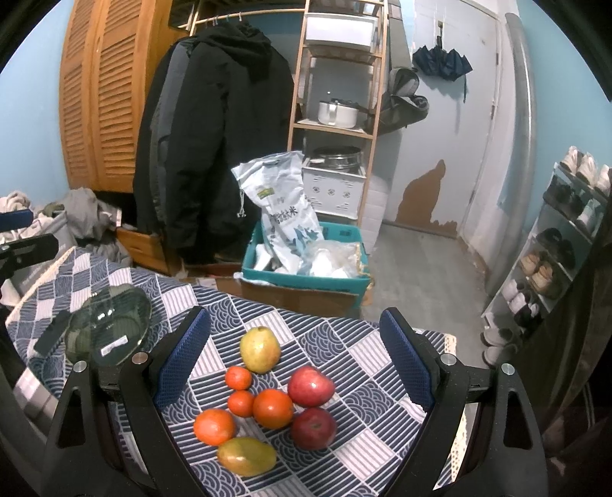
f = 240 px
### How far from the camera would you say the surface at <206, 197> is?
0.722 m.

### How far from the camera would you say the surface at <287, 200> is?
0.713 m.

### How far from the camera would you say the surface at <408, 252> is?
1.415 m.

